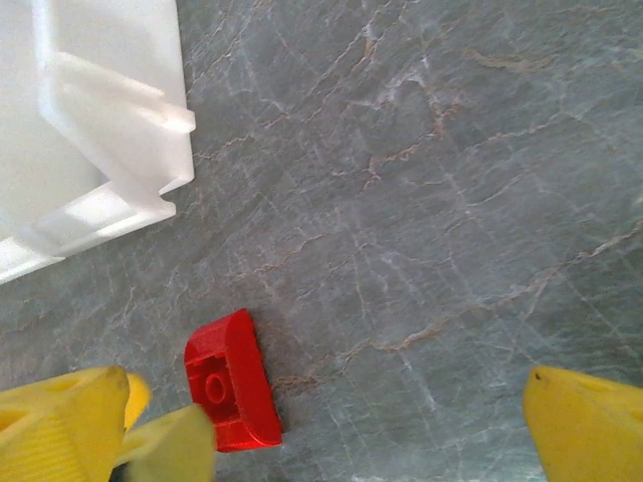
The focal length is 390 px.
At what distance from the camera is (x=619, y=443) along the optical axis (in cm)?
6.5

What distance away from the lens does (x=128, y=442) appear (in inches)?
4.61

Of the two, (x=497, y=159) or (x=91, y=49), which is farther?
(x=91, y=49)

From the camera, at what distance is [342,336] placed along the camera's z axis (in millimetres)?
166

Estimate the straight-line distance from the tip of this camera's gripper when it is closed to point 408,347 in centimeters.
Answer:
6.5

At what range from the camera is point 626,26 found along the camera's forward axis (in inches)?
4.55

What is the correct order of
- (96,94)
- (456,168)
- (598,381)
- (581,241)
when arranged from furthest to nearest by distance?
(96,94), (456,168), (581,241), (598,381)

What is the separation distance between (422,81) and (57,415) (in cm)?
14.9

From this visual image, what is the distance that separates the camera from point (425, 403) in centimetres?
14.5

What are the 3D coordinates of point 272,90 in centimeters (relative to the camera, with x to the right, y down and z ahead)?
(-2.6, -7.3, 19.4)

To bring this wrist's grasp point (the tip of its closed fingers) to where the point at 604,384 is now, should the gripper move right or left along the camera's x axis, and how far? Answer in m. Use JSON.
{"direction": "right", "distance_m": 0.057}

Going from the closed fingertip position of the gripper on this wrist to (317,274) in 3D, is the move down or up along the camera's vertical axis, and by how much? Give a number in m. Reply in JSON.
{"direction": "up", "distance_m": 0.019}

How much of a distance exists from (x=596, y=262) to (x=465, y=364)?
0.174 feet

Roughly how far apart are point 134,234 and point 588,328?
25.1 cm

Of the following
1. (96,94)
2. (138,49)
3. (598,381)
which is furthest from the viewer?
(138,49)

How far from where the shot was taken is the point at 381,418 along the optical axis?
0.508ft

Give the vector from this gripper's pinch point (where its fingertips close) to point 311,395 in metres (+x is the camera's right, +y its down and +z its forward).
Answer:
(-0.006, 0.035, 0.080)

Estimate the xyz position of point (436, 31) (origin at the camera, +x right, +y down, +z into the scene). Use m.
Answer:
(0.042, -0.078, 0.148)

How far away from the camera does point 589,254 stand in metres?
0.119

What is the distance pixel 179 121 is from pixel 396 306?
0.490 ft

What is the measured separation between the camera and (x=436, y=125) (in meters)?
0.147

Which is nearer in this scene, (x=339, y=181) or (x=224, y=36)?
(x=339, y=181)

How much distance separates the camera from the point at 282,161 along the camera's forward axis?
18.9 cm

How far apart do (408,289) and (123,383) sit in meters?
0.100

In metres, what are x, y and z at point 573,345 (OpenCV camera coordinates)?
(0.076, 0.033, 0.120)

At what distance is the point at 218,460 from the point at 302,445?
61mm

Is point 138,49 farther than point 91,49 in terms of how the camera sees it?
Yes
